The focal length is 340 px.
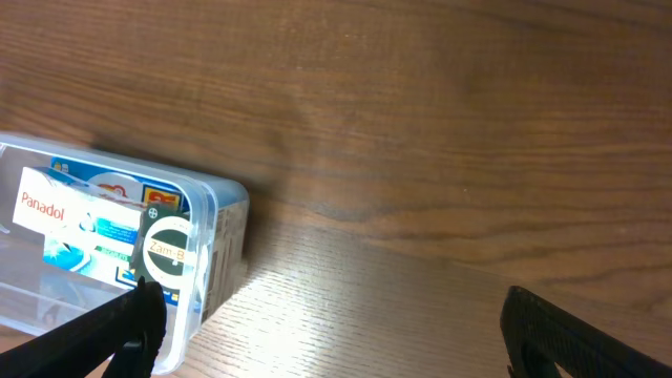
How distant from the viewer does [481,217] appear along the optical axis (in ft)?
0.893

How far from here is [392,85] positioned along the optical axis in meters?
0.280

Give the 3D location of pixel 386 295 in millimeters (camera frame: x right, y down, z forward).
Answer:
(46, 92, 291)

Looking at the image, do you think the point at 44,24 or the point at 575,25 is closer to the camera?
the point at 575,25

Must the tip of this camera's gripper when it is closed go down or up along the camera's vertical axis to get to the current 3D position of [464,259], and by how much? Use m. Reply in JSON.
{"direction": "down", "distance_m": 0.024}

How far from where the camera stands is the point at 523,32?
258 millimetres

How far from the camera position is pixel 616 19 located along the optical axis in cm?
24.5

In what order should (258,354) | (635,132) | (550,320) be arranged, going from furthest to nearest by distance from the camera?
(258,354) > (635,132) > (550,320)

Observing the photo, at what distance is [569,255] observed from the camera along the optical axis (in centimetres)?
26.1

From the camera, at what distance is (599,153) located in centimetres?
25.3

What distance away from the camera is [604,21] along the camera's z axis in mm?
247

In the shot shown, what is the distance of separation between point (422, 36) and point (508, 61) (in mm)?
69

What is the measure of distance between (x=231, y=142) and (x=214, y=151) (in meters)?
0.019

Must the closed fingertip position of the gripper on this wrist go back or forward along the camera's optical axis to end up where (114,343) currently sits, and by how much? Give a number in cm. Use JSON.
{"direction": "back", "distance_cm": 2.0}

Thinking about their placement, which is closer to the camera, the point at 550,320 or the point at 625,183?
the point at 550,320

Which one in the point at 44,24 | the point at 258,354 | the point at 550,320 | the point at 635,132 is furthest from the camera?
the point at 44,24

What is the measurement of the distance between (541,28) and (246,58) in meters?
0.240

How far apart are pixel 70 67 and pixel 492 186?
417 millimetres

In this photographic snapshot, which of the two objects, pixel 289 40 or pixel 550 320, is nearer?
pixel 550 320

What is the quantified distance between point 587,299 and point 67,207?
16.76 inches

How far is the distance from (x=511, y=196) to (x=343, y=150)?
0.139m

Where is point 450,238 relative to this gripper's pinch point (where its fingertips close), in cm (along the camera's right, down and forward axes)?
(9.7, 0.7, 18.3)

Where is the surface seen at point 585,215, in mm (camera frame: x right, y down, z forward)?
(192, 22, 257)

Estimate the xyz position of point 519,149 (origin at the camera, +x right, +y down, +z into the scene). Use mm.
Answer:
(145, -30, 264)

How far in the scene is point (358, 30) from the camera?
282mm

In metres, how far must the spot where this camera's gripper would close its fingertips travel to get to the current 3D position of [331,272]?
0.209

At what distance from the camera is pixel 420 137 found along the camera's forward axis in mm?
278
